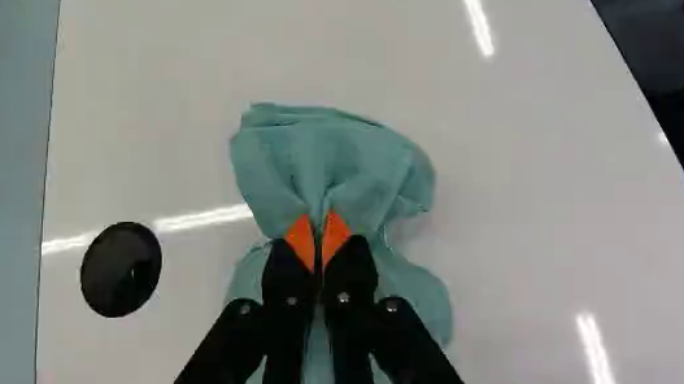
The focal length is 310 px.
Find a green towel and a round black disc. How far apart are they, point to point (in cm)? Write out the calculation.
Green towel: at (323, 156), depth ~ 19.6 cm
Round black disc: at (121, 270), depth ~ 28.2 cm
Difference across the image ~ 20.8 cm
Depth difference = 28.2 - 19.6 = 8.6 cm
Distance = sqrt(difference across the image**2 + depth difference**2) = sqrt(20.8**2 + 8.6**2) = 22.5 cm
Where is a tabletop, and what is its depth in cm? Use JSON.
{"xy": [473, 175], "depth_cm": 25.4}
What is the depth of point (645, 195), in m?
0.227
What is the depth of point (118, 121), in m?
0.329
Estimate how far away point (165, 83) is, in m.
0.333
